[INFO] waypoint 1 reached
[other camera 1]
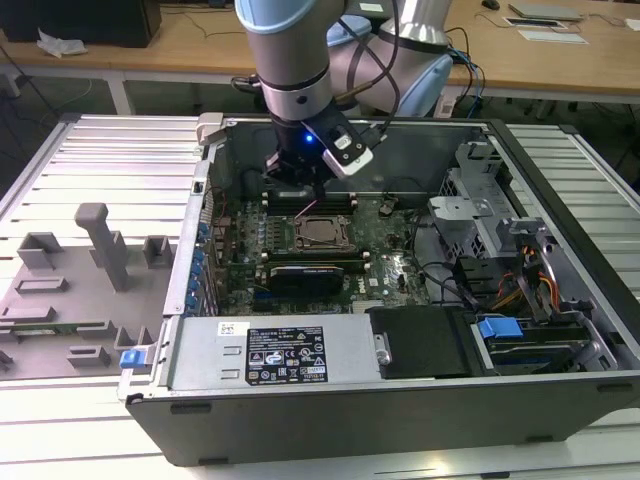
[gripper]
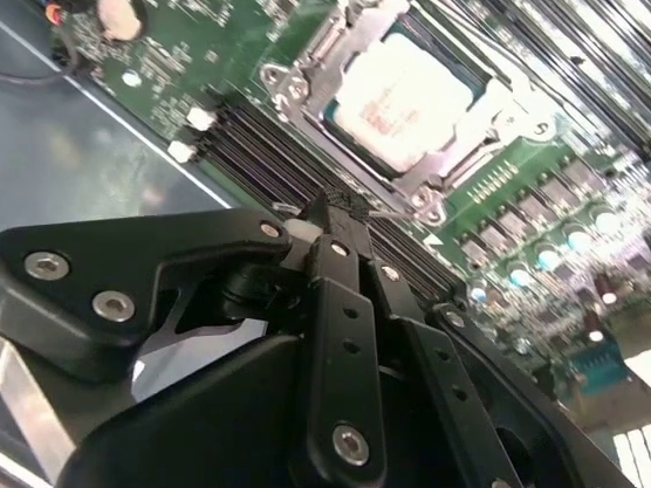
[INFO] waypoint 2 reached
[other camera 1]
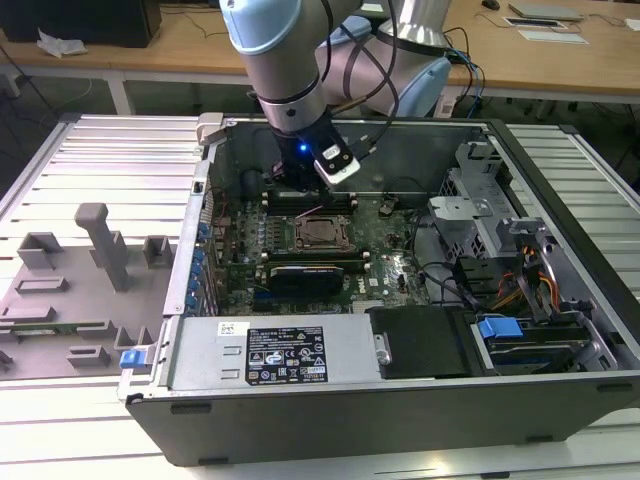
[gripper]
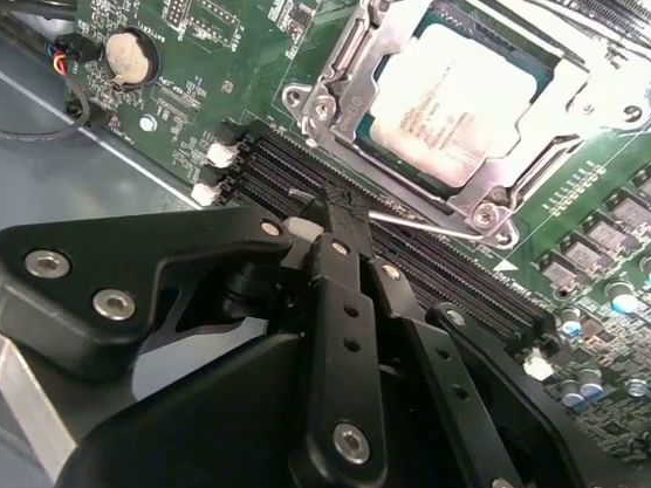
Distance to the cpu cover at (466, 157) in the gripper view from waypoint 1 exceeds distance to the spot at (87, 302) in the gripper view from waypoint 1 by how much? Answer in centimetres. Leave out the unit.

12.0

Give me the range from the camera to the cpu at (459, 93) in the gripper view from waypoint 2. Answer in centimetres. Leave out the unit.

14.7

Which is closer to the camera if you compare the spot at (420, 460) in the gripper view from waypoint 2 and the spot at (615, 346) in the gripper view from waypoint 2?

spot at (420, 460) in the gripper view from waypoint 2

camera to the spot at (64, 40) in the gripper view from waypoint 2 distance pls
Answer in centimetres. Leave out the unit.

17.6

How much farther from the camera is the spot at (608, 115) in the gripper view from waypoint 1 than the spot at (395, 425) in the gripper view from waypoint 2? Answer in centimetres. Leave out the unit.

9.0

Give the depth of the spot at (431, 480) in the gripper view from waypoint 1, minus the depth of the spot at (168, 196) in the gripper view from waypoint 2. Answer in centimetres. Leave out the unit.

-12.9

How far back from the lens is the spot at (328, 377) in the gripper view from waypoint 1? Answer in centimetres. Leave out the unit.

7.2

